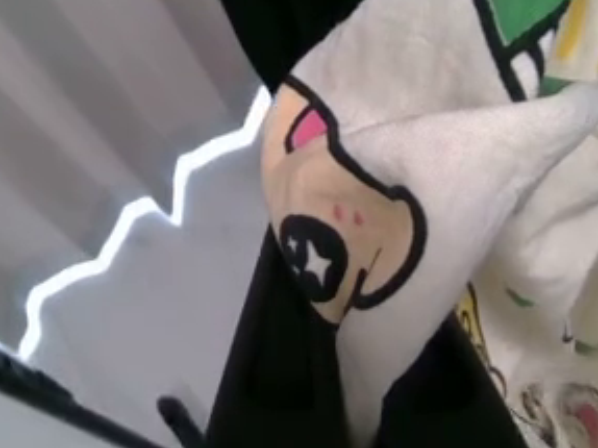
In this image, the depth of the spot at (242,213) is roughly 1.3 meters.
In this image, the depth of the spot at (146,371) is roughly 1.2 meters.
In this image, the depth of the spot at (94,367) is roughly 1.2 meters.
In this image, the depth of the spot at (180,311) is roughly 1.3 meters.
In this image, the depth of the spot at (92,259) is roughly 1.3 meters.
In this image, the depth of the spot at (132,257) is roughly 1.3 meters.
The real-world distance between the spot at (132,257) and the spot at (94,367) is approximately 0.2 meters.
